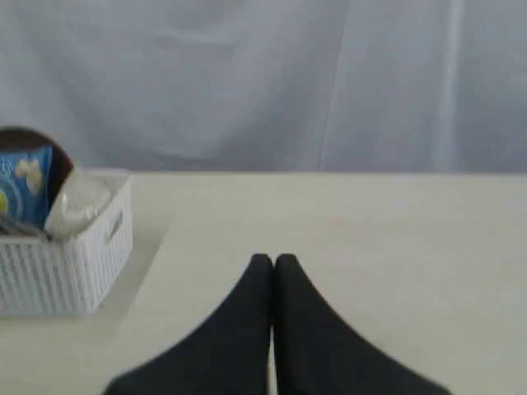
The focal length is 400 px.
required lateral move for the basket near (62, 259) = Left.
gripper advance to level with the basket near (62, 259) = 22.1 centimetres.
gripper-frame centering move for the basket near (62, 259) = Left 17.9 centimetres / down 12.1 centimetres.
